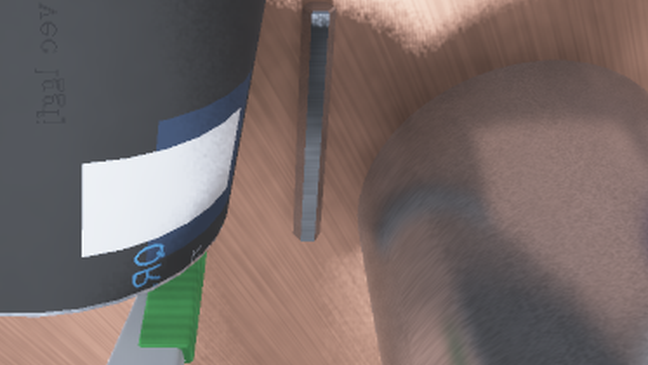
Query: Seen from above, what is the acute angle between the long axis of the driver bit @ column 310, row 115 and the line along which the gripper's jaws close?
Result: 88°
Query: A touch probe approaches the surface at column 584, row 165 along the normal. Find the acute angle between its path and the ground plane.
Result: 1°
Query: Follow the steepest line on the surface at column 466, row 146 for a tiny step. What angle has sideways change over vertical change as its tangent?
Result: 2°
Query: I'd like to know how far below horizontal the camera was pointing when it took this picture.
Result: 53°
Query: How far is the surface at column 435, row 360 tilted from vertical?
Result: 1°
